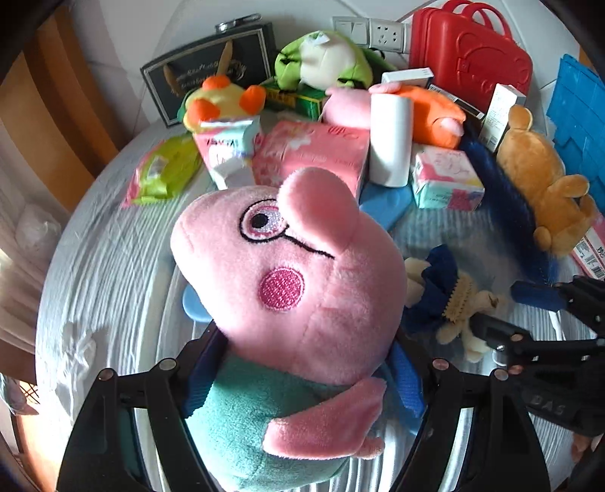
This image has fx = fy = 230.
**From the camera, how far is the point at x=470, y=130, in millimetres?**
approximately 217 mm

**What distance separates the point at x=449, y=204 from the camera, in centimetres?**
approximately 21.2 cm

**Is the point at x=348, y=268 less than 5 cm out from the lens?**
nope

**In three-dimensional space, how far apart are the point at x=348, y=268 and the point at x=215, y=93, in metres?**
approximately 0.336 m

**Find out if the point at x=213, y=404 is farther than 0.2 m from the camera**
nope

